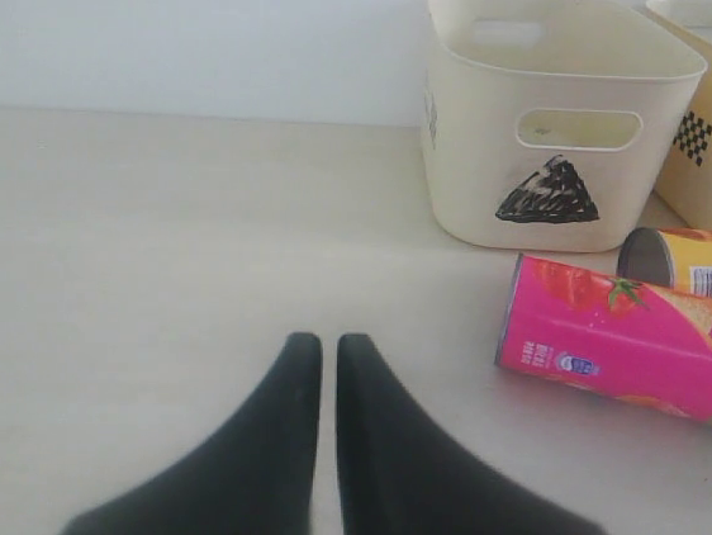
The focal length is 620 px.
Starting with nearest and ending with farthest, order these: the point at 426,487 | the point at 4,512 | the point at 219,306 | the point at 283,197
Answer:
the point at 426,487
the point at 4,512
the point at 219,306
the point at 283,197

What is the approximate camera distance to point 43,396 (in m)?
0.344

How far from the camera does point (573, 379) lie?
34.9cm

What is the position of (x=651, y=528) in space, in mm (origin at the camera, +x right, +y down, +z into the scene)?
(138, 121, 307)

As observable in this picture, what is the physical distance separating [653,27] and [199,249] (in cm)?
40.5

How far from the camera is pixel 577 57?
60.9cm

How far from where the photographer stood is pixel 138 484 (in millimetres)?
305

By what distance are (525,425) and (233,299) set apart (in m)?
0.198

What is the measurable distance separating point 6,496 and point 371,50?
49.8 cm

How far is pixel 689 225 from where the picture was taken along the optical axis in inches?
20.63

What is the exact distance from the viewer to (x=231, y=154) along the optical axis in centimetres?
59.2

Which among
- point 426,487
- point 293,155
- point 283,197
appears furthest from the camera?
point 293,155

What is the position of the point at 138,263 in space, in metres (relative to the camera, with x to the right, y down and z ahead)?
(-0.156, -0.003, 0.445)

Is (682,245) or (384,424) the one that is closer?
(384,424)

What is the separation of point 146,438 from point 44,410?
0.196 ft

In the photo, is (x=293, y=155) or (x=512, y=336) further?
(x=293, y=155)

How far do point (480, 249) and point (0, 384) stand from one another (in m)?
0.334

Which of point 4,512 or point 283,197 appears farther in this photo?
point 283,197

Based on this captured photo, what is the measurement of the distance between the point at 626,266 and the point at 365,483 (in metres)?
0.415

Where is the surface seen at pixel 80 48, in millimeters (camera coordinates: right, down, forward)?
(-276, -219, 611)

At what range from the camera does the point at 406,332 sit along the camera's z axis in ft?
1.324

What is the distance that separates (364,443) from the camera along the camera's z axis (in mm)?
79

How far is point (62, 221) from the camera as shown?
480 millimetres
